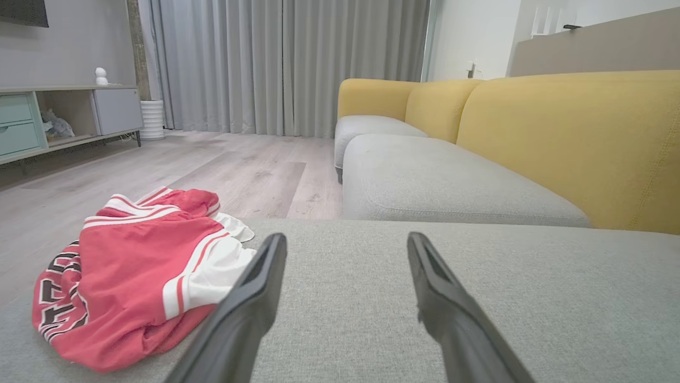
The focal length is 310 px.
1. Which of the garment at (130, 273) and the spot at (120, 111) is the camera farther from?
the spot at (120, 111)
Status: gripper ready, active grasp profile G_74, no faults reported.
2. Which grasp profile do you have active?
My active grasp profile is G_74.
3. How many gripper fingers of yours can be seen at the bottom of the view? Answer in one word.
Two
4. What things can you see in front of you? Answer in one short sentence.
I can see a red and white garment, a grey and yellow sofa, a low cabinet, grey curtains and my gripper fingers.
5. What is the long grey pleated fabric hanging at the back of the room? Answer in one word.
Curtain
